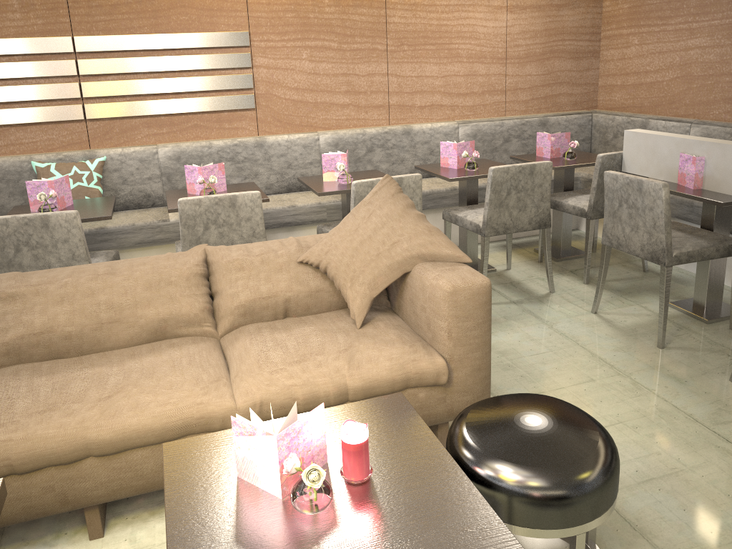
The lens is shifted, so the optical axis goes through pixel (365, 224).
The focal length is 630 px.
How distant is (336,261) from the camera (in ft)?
7.51

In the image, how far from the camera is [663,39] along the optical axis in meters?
4.44

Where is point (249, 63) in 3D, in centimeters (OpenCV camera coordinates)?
(-77, -107, 420)

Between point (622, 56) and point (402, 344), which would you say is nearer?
point (402, 344)

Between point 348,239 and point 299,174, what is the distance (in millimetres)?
2098

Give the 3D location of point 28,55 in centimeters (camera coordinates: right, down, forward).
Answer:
(-203, -102, 380)

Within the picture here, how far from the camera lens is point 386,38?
14.7ft

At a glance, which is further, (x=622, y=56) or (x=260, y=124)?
(x=622, y=56)

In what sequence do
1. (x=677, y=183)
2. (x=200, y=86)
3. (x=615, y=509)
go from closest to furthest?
1. (x=615, y=509)
2. (x=677, y=183)
3. (x=200, y=86)

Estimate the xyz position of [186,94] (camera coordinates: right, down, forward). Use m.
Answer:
(-1.18, -0.85, 4.14)

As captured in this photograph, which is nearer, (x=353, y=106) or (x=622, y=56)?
(x=353, y=106)

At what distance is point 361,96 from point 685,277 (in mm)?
2411

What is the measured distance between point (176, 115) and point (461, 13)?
2157mm

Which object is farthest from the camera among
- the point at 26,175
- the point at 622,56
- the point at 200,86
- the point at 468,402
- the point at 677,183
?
the point at 622,56

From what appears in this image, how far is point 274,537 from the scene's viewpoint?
1.28 metres

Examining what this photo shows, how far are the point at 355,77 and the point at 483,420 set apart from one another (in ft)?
10.8

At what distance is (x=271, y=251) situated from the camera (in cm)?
239

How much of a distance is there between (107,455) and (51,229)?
1.26 meters

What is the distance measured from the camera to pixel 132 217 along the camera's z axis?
381 cm

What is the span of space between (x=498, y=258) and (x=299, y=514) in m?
3.09

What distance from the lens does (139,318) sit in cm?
218

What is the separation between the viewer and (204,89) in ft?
13.6

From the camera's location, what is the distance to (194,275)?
2.30 metres
